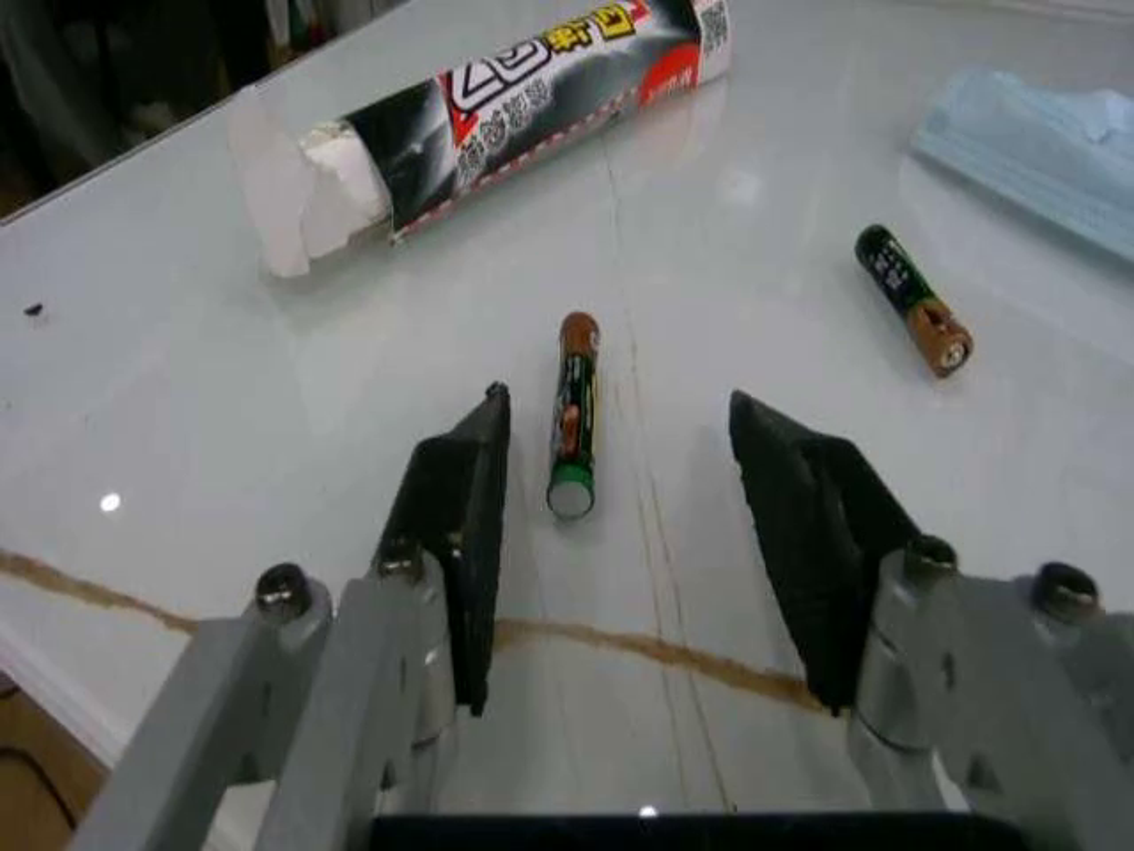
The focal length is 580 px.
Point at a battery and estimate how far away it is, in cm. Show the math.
Position in the image: (576, 394)
Endpoints: (569, 518), (577, 313)
Size in the image = √((577 - 569)² + (518 - 313)²) = 205 px
Actual size ≈ 4.4 cm
Depth = focal length × actual size / size in the image = 580 × 4.4 / 205 = 12.4 cm
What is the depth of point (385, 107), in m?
0.165
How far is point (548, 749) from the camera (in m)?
0.097
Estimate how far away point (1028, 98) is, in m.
0.202
